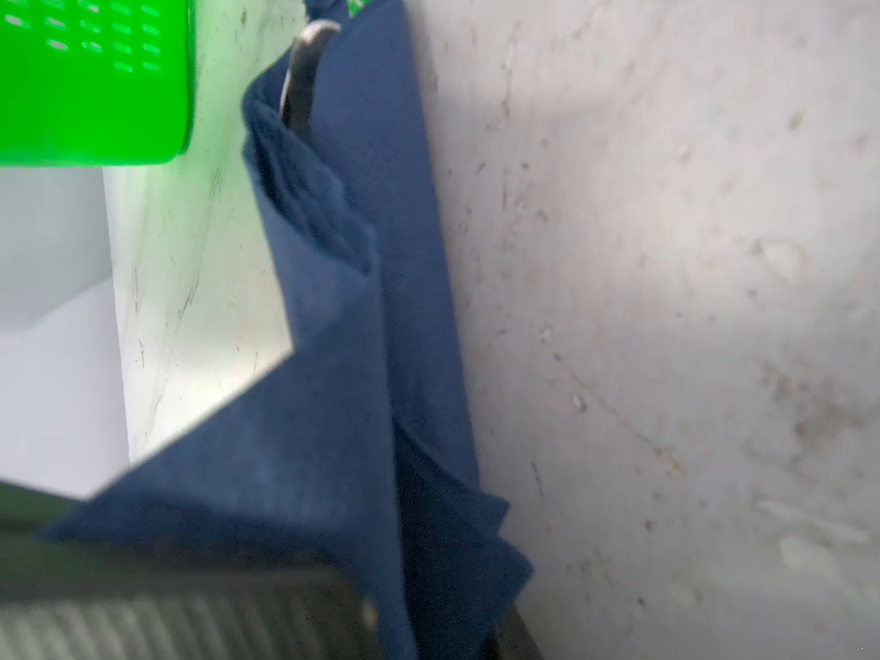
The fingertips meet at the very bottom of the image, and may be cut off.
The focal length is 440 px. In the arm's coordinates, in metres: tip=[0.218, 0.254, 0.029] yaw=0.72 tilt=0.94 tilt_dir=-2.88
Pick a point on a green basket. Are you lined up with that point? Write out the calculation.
Green basket: pixel (52, 81)
Going straight down, the gripper lands at: (472, 600)
Gap right in the image ≈ -0.193 m
Gap up in the image ≈ 0.159 m
Image right, in the arm's axes = (cos(yaw), sin(yaw)) = (cos(0.72), sin(0.72)) = (0.752, 0.659)
Image up, in the arm's axes = (-sin(yaw), cos(yaw)) = (-0.659, 0.752)
Move = gap right · image right + gap up · image up = -0.193 · (0.752, 0.659) + 0.159 · (-0.659, 0.752) = (-0.250, -0.008) m
New position = tip + move = (0.218, 0.254) + (-0.250, -0.008) = (-0.032, 0.246) m
Length of the move = √((-0.250)² + (-0.008)²) = 0.250 m
Lined up (within 0.02 m)? 0.250 ≥ 0.02, so no
